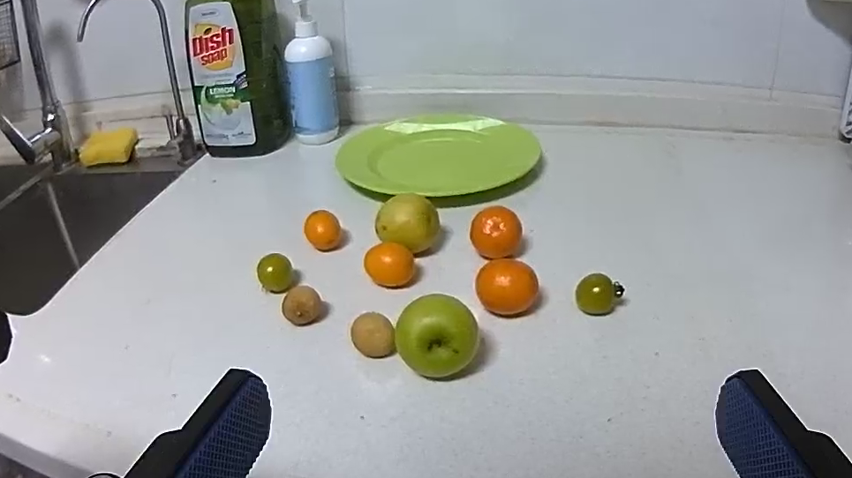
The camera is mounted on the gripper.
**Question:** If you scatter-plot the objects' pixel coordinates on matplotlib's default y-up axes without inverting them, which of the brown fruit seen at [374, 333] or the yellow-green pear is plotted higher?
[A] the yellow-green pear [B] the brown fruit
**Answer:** B

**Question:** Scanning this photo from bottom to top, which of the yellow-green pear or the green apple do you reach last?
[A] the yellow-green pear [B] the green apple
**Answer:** A

